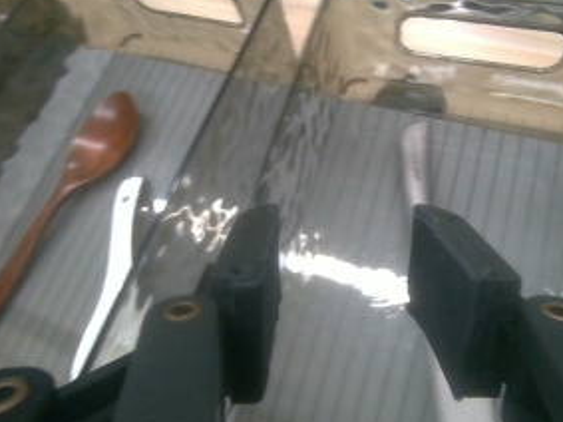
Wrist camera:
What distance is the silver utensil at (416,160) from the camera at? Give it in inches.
Roughly 9.7 in from the viewpoint.
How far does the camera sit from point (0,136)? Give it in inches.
I'd estimate 11.8 in.
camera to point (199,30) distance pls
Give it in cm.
29.1 cm or so.
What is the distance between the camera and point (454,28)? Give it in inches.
Point (454,28) sits about 8.4 in away.
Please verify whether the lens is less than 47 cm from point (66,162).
Yep.
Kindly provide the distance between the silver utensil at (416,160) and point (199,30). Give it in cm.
Best guess: 16.7 cm.
